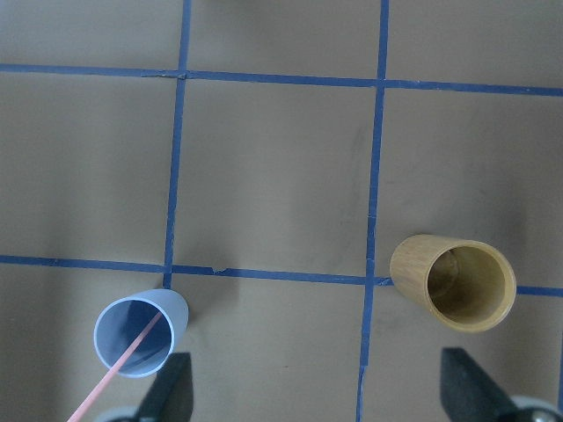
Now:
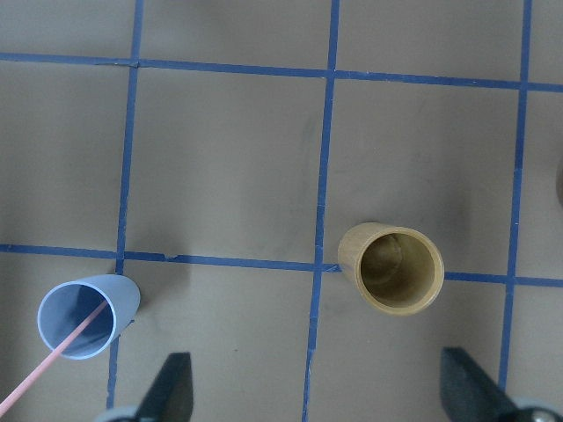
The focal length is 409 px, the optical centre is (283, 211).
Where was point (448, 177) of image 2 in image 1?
[503, 187]
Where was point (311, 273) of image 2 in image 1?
[363, 287]
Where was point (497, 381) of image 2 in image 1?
[557, 398]
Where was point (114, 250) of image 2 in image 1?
[162, 263]
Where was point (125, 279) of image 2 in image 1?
[174, 293]
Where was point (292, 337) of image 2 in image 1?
[344, 352]
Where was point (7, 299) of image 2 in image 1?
[53, 314]
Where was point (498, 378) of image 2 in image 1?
[558, 395]
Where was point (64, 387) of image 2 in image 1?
[110, 404]
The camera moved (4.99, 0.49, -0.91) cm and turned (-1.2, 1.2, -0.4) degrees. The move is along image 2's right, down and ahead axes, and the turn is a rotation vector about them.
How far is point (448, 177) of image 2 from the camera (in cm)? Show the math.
Same point in image 1: (503, 187)
Lens distortion: small
Corrected for the turn = (503, 187) rotated by (1.2, -1.2, 0.4) degrees = (493, 180)
Disparity in x = 493 - 448 = 45 px
Pixels from centre = 493 - 283 = 210 px
Depth = (focal length · move right - pixels from centre · move ahead) / disparity = (409 · 4.99 - 210 · (-0.91)) / 45 = (2040.91 - (-191.1)) / 45 = 2232.01 / 45 = 49.6 cm
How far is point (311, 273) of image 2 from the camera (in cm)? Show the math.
Same point in image 1: (363, 287)
Lens distortion: small
Corrected for the turn = (363, 287) rotated by (1.2, -1.2, 0.4) degrees = (353, 278)
Disparity in x = 353 - 311 = 42 px
Pixels from centre = 353 - 283 = 70 px
Depth = (focal length · move right - pixels from centre · move ahead) / disparity = (409 · 4.99 - 70 · (-0.91)) / 42 = (2040.91 - (-63.7)) / 42 = 2104.61 / 42 = 50.1 cm
